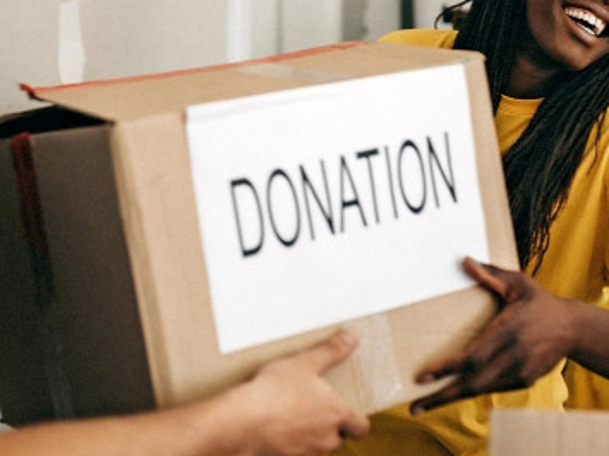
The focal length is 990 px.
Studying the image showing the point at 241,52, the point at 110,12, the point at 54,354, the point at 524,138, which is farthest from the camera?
the point at 241,52

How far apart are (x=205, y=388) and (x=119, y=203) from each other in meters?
0.17

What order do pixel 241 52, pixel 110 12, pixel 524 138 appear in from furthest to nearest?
pixel 241 52, pixel 110 12, pixel 524 138

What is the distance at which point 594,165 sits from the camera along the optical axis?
1186 millimetres

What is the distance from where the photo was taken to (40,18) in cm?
139

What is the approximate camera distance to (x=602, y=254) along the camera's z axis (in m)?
1.21

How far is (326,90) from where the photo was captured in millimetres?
899

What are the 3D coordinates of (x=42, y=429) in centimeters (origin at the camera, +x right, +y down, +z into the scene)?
(-19, 15, 74)

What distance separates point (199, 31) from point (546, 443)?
112cm

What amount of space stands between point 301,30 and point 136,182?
2.16 meters

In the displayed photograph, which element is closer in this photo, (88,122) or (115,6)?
(88,122)

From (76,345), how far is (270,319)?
19 centimetres

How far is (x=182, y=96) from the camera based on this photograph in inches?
34.3

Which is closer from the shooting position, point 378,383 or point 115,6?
point 378,383

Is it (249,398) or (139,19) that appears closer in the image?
(249,398)

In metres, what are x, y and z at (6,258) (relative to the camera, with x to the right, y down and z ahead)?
(-0.30, 0.03, 1.01)

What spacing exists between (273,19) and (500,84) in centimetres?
161

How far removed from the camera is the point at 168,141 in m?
0.82

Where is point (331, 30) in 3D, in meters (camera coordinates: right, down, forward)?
(0.08, -0.59, 2.93)

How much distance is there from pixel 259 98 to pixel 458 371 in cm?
34

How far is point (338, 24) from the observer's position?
2.97m

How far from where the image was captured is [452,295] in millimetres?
980

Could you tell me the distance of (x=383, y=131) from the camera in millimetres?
932
